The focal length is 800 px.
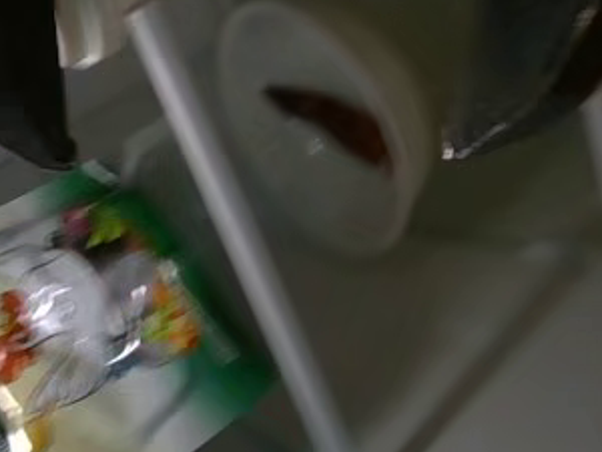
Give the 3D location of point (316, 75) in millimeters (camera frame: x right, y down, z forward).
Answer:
(7, -89, 486)

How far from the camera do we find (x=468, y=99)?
107 millimetres

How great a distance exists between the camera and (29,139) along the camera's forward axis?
0.301 feet

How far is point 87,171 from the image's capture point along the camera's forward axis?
13.59 inches

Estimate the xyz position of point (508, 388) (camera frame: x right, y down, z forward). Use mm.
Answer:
(92, 74, 372)

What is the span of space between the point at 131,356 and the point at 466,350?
17.7 cm

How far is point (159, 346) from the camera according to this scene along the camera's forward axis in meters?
0.303

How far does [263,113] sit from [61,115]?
437 millimetres

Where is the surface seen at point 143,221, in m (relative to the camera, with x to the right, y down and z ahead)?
(-0.063, -0.002, 0.314)

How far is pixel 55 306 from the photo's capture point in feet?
0.992

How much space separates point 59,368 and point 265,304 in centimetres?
8.4

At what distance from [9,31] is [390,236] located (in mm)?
392

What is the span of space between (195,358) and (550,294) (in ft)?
0.653

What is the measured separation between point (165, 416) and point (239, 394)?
1.18 inches

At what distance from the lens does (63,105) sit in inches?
3.74

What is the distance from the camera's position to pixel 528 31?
0.092 m

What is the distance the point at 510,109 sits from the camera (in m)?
0.097

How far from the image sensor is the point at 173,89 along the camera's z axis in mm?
251
